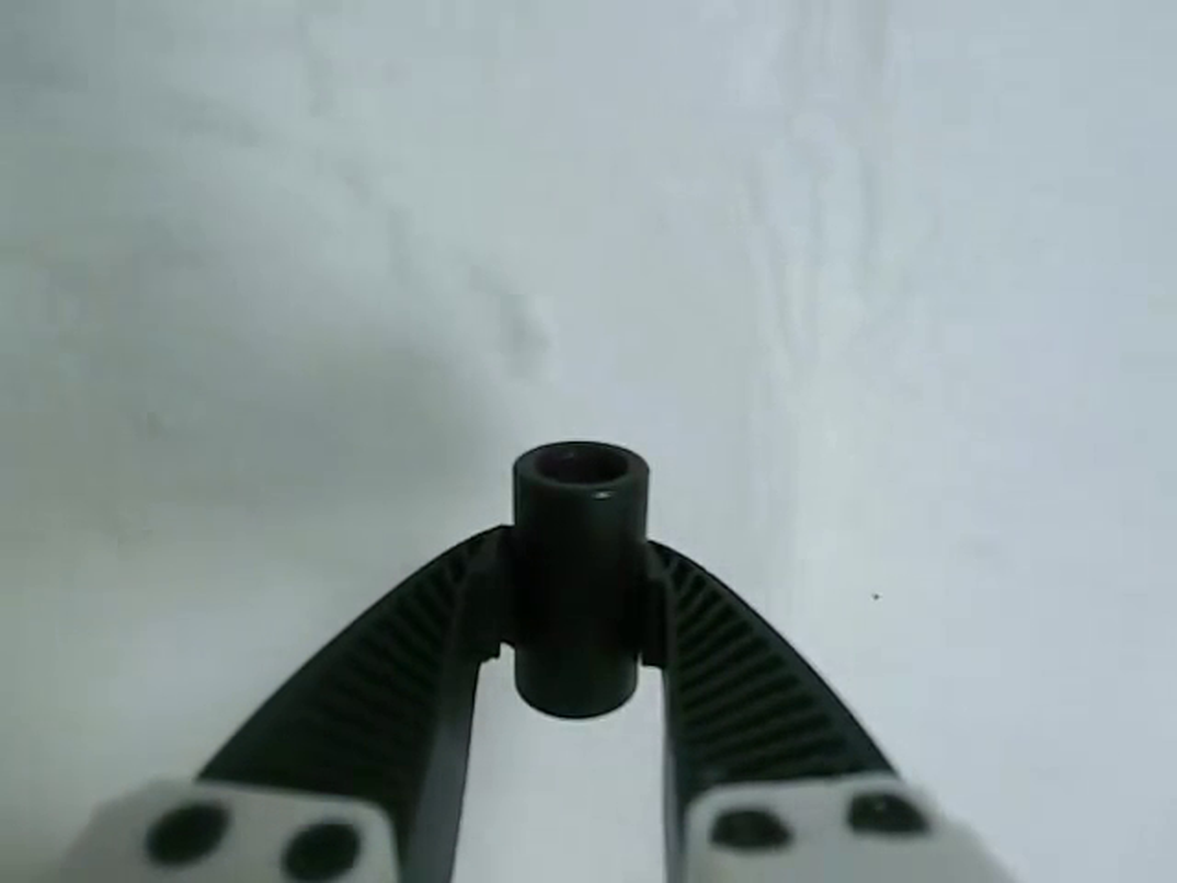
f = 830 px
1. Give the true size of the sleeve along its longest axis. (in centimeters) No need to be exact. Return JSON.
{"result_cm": 4}
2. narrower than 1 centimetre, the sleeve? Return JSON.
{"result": false}
